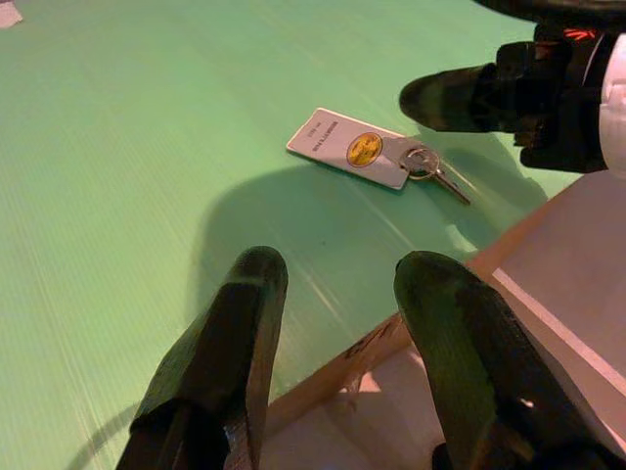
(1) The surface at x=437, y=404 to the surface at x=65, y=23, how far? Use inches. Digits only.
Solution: 16.1
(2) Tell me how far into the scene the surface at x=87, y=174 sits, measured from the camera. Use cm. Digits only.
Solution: 24.3
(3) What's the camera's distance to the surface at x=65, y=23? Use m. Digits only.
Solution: 0.331
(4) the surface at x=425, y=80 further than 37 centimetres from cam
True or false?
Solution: false
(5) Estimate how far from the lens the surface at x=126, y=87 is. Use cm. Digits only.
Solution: 28.8
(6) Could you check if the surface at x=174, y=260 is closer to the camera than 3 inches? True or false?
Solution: false
